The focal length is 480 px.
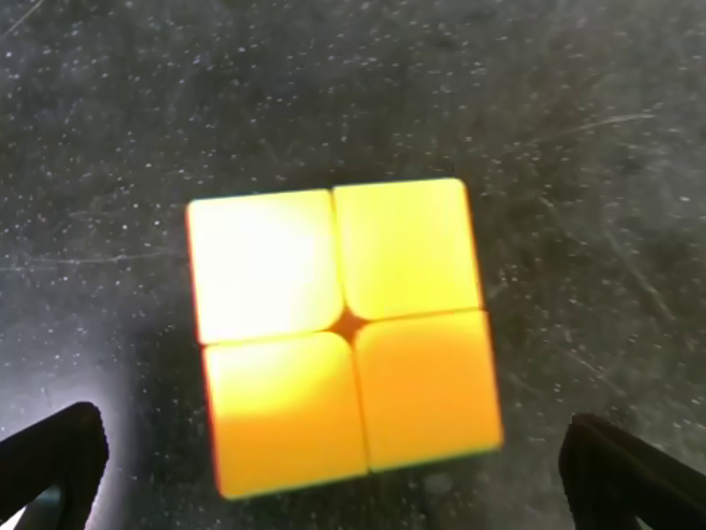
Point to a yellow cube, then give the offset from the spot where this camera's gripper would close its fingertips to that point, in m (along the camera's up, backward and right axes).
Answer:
[344, 337], offset (0.019, 0.013, 0.002)

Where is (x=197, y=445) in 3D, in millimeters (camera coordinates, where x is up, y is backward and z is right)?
(-47, -123, -40)

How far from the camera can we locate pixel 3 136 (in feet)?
0.409

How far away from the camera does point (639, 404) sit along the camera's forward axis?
0.485 ft

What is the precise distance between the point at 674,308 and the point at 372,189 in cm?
12.0

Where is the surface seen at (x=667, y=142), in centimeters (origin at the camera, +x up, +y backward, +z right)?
(4.0, -16.2, 10.3)

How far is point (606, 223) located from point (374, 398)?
4.28 inches

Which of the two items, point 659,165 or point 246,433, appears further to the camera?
point 659,165

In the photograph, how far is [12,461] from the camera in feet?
0.232

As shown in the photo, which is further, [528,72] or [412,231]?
[528,72]

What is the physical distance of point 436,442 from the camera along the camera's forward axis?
8.6 cm

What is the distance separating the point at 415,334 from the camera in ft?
0.287

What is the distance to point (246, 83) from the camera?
5.47 inches

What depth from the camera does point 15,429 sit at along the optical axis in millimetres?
116

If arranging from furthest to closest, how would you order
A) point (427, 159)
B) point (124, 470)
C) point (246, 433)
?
1. point (427, 159)
2. point (124, 470)
3. point (246, 433)

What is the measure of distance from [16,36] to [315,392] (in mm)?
129

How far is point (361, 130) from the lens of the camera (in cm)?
14.4

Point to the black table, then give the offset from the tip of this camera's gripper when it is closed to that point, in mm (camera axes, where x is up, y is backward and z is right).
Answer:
[13,147], offset (63, -26, -87)
